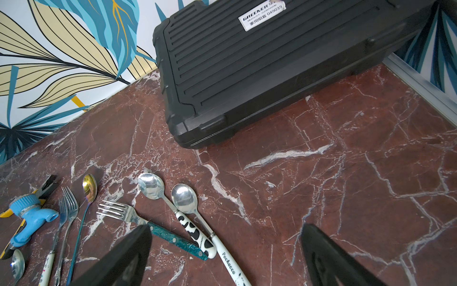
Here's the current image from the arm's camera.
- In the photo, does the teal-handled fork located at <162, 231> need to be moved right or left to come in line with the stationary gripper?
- right
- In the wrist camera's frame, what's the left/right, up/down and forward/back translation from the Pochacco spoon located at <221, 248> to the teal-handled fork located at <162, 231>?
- 9.4 centimetres to the left; 0.2 centimetres up; 3.7 centimetres forward
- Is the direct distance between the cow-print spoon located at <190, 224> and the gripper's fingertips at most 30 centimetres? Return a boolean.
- true
